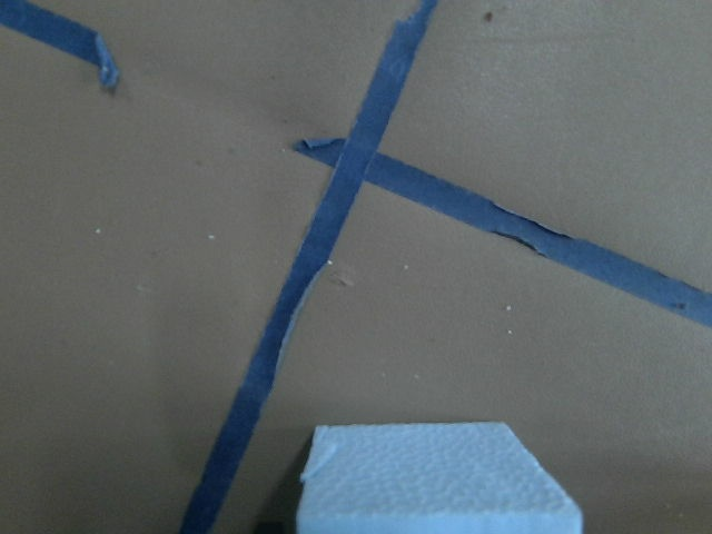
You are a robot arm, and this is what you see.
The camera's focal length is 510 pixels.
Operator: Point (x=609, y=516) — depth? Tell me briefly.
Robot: The camera is separated from point (x=609, y=516) by 166 millimetres.
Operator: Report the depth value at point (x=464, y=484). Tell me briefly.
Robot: Seen from the camera, point (x=464, y=484) lies at a depth of 122 millimetres.
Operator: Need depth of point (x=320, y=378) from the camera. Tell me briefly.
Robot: Looking through the camera, point (x=320, y=378) is about 165 millimetres away.
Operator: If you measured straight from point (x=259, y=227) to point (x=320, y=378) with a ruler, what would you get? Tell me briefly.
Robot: Point (x=259, y=227) and point (x=320, y=378) sit about 52 millimetres from each other.
